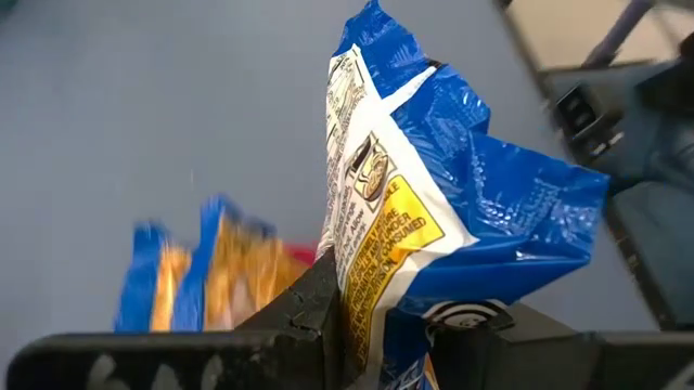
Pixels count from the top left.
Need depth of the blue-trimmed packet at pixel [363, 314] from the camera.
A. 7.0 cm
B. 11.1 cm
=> A.
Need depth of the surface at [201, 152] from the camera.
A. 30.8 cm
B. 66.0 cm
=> A.
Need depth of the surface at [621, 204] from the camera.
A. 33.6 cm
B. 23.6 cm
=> A.
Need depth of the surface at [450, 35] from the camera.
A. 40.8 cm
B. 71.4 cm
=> A.
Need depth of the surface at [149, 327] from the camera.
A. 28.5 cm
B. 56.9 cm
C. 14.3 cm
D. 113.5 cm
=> C.
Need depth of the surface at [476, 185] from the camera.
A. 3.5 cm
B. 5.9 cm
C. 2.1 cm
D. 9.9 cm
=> B.
